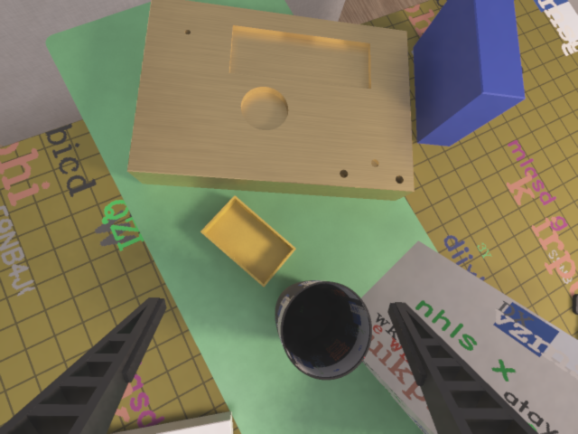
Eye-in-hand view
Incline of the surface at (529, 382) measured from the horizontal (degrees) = 37°
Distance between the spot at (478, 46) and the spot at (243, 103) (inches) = 6.8in
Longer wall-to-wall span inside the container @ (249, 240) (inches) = 2.4in
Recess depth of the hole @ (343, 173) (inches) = 0.3in
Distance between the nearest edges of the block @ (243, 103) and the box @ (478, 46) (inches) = 0.9in
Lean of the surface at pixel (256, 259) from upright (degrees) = 90°
